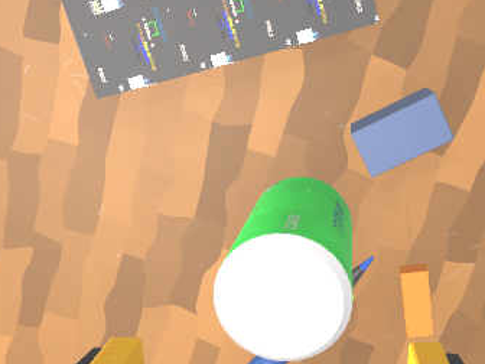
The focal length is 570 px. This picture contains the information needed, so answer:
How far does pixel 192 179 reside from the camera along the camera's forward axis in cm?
38.6

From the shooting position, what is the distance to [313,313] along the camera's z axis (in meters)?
0.262

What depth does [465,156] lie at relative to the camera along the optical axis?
35.0 centimetres

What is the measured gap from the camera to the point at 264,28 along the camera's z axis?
0.332 m

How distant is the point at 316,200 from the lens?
322 millimetres

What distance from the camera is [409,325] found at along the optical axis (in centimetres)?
37.0

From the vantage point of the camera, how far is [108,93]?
357 millimetres

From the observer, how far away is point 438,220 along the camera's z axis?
0.363 meters

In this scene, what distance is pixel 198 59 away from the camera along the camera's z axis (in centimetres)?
34.3
